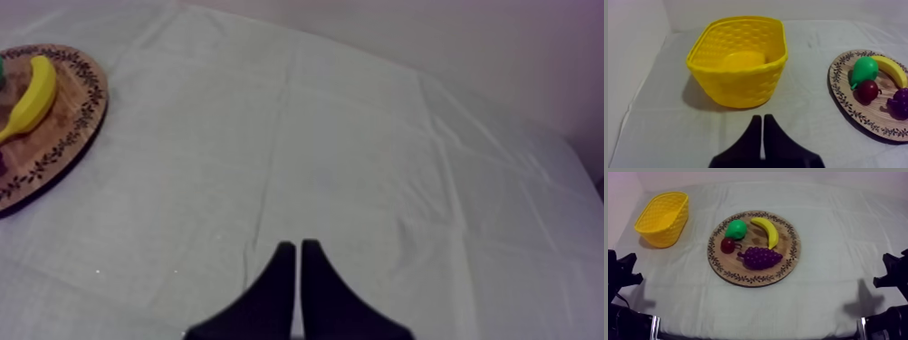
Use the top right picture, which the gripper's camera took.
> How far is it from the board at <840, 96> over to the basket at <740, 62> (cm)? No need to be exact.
roughly 27 cm
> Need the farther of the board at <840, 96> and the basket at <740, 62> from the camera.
the basket
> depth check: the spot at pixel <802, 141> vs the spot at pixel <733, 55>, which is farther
the spot at pixel <733, 55>
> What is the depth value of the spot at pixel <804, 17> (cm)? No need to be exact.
roughly 66 cm
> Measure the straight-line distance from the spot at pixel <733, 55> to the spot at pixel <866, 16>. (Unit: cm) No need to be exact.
roughly 65 cm
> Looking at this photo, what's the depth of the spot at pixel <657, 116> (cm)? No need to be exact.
roughly 36 cm
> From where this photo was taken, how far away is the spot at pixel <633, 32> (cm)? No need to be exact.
roughly 41 cm
